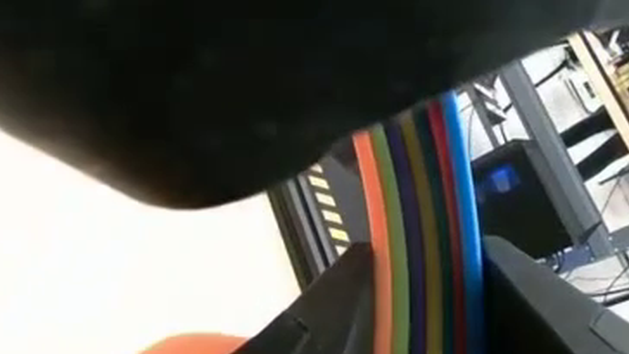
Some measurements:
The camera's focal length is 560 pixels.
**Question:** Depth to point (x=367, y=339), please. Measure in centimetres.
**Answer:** Depth: 8 centimetres.

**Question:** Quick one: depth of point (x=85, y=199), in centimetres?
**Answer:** 27 centimetres, roughly.

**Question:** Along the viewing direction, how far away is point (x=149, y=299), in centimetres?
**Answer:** Looks like 27 centimetres.

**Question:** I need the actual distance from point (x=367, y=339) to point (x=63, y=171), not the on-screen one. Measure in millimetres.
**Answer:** ~222 millimetres

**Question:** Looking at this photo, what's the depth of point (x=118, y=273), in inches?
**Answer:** Roughly 10 inches from the viewpoint.

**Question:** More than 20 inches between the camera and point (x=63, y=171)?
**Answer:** no

